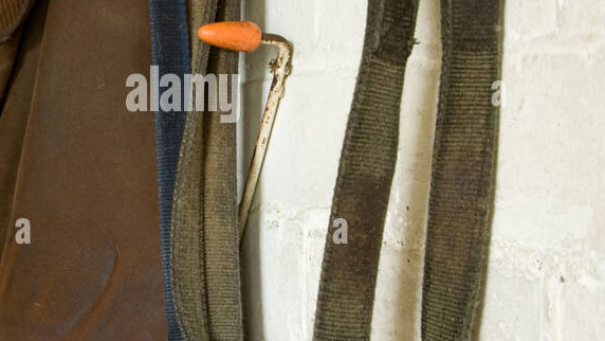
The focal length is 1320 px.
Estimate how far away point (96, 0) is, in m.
0.763
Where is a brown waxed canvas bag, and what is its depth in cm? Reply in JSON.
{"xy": [84, 215], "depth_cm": 76.6}
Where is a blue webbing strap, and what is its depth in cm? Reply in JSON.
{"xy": [166, 174], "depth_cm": 73.2}
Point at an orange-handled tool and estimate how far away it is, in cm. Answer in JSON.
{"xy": [272, 97], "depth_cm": 73.2}
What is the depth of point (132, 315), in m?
0.761
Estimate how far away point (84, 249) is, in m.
0.768
